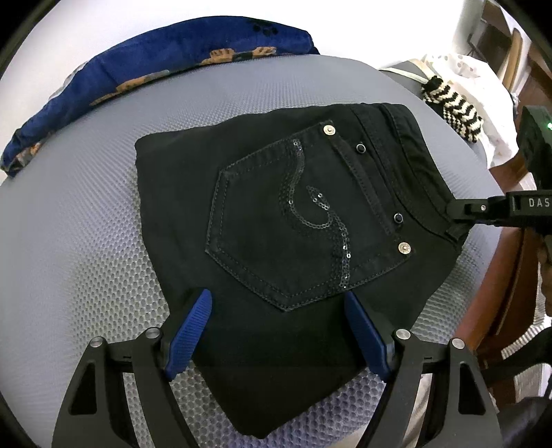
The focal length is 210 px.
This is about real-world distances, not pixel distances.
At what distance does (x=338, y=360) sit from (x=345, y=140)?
15.8 centimetres

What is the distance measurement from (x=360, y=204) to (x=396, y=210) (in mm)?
34

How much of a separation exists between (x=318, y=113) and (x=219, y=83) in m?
0.229

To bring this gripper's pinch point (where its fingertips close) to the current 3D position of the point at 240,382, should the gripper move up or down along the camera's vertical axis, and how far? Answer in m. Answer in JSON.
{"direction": "down", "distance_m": 0.049}

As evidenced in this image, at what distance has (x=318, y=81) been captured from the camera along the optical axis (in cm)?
30.9

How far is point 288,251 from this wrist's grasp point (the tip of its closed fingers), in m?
0.025

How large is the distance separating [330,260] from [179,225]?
0.326ft

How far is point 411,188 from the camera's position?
0.504 ft

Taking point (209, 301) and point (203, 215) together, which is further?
point (203, 215)

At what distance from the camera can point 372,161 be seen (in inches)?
5.96

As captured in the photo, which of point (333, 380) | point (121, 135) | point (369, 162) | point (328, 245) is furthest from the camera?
point (121, 135)

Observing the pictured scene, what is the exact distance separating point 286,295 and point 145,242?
10.2 centimetres

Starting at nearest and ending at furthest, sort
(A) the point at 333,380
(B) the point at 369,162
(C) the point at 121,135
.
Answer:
(A) the point at 333,380
(B) the point at 369,162
(C) the point at 121,135

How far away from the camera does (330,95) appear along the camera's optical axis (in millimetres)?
283

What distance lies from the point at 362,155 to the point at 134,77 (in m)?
0.413

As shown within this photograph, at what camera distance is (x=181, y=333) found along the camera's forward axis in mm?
72

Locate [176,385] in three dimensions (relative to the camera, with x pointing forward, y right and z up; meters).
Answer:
(0.106, -0.069, -0.104)

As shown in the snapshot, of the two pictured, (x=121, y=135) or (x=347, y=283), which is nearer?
(x=347, y=283)

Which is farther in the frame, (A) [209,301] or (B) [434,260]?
(B) [434,260]

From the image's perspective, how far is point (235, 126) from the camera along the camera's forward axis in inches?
5.80

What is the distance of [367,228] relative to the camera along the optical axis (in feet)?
0.454

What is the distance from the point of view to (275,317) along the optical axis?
0.114 meters

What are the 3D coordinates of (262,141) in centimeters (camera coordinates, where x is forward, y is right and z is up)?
(14.9, -1.1, 7.0)

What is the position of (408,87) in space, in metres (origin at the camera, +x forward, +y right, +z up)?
(0.520, 0.474, 0.528)

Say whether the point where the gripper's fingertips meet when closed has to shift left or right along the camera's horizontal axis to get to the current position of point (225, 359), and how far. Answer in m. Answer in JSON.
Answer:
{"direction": "left", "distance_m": 0.029}

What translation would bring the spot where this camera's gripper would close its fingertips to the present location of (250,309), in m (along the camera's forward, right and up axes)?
(-0.015, -0.015, -0.008)

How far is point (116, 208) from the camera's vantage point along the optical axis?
0.526ft
